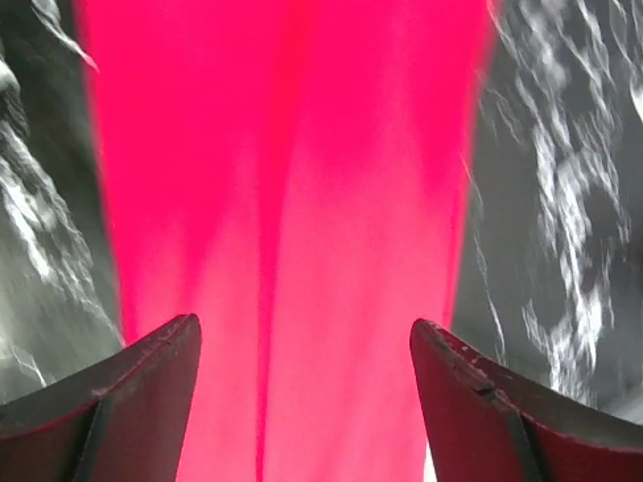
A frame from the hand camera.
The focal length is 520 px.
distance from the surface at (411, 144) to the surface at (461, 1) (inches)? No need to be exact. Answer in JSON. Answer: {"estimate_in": 3}
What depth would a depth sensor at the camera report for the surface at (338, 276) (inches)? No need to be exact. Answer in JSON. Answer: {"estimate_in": 11}
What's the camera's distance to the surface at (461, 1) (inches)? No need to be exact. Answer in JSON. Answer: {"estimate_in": 11}
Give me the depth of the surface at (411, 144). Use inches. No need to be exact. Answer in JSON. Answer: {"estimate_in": 11}
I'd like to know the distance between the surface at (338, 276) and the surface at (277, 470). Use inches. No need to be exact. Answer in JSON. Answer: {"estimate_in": 5}
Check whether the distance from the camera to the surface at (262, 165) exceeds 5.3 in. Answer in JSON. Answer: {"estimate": true}
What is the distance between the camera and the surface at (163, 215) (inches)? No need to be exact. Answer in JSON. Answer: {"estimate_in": 9}
